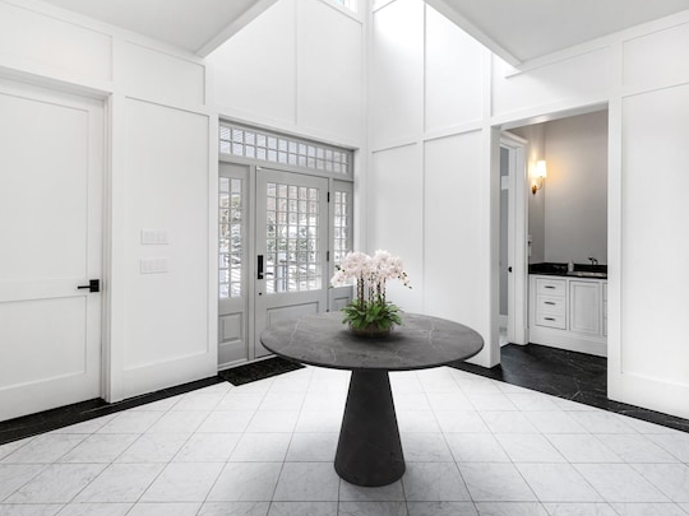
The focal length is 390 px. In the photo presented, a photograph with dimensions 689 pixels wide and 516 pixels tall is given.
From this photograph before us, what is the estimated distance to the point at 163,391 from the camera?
326 cm

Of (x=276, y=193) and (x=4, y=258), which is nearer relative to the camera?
(x=4, y=258)

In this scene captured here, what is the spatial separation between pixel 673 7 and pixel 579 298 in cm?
278

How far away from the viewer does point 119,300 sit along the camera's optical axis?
306cm

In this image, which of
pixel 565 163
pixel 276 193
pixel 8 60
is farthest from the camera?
pixel 565 163

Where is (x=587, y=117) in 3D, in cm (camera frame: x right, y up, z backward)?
(301, 174, -479)

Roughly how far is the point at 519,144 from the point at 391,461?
4031 mm

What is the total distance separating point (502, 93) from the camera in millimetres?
3659

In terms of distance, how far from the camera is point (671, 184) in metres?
2.79

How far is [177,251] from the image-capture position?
339cm

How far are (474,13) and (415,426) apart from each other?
115 inches

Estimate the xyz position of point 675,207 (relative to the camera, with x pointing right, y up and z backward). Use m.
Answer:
(2.38, 0.37, -2.78)

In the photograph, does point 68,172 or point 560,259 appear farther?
point 560,259

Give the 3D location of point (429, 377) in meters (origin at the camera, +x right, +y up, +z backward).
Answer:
(0.78, -1.11, -3.60)

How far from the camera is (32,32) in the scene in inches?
105

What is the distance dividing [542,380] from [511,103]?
256 cm

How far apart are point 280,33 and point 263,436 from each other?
3.83 m

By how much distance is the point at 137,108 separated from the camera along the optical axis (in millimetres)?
3115

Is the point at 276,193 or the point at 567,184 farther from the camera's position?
the point at 567,184

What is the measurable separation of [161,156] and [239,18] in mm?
1246

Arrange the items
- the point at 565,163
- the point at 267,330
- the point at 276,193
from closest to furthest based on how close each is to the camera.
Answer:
the point at 267,330
the point at 276,193
the point at 565,163

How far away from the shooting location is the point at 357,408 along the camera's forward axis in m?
2.08

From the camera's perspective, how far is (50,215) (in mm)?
2854
